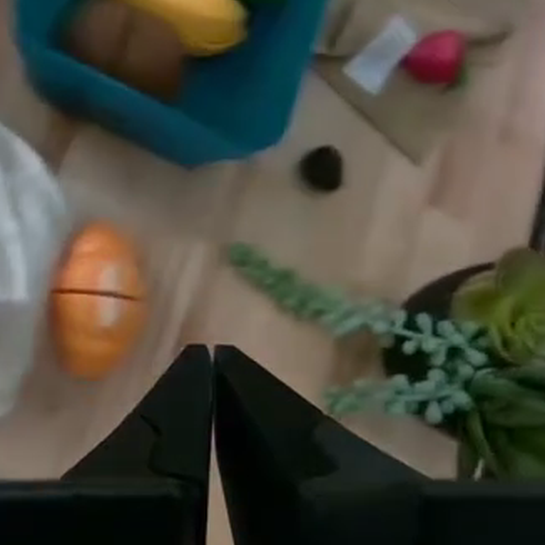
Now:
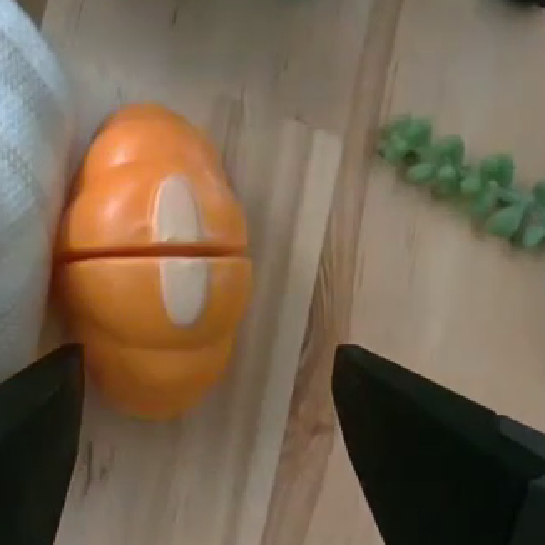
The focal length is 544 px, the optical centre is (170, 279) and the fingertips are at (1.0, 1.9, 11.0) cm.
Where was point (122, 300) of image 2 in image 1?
[80, 312]
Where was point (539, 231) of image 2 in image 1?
[309, 311]
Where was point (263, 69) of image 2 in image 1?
[169, 212]
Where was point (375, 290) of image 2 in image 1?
[216, 331]
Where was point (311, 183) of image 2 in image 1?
[187, 271]
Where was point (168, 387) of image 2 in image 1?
[96, 358]
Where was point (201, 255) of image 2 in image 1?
[120, 297]
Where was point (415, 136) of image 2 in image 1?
[243, 253]
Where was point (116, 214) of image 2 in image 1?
[81, 274]
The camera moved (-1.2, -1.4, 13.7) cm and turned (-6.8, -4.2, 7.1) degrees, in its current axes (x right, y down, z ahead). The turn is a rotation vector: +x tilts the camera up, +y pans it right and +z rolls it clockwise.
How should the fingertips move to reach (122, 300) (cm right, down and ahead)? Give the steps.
Match in image 1: (80, 312)
Lens distortion: small
Corrected for the turn = (80, 312) rotated by (6.8, 4.2, -7.1) degrees = (121, 256)
Shift in y = 256 − 300 = -44 px
Pixels from centre = 256 − 279 = -23 px
Depth = (focal length × move down − pixels from centre × move ahead) / shift = (544 × (-1.4) − (-23) × 13.7) / (-44) = (-761.6 − (-315.1)) / (-44) = -446.5 / (-44) = 10.1 cm
Right of the camera = (x − centre x) × depth / focal length = (122 − 170) × 10.1 / 544 = -0.9 cm
Down from the camera = (y − centre y) × depth / focal length = (300 − 279) × 10.1 / 544 = 0.4 cm
From the fingertips = (right, down, depth) − fingertips = (-0.9, 0.4, 10.1) − (1.0, 1.9, 11.0) = (-1.9, -1.5, -0.9) cm
Between the fingers? maybe
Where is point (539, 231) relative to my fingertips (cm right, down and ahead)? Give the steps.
Match in image 1: (309, 311)
Lens distortion: small
Corrected for the turn = (309, 311) rotated by (6.8, 4.2, -7.1) degrees = (352, 226)
Shift in x = 352 − 539 = -187 px
Pixels from centre = 352 − 170 = 182 px
Depth = (focal length × move right − pixels from centre × move ahead) / shift = (544 × (-1.2) − 182 × 13.7) / (-187) = (-652.8 − 2493.4) / (-187) = -3146.2 / (-187) = 16.8 cm
Right of the camera = (x − centre x) × depth / focal length = (539 − 170) × 16.8 / 544 = 11.4 cm
Down from the camera = (y − centre y) × depth / focal length = (231 − 279) × 16.8 / 544 = -1.5 cm
From the fingertips = (right, down, depth) − fingertips = (11.4, -1.5, 16.8) − (1.0, 1.9, 11.0) = (10.4, -3.4, 5.8) cm
Between the fingers? no
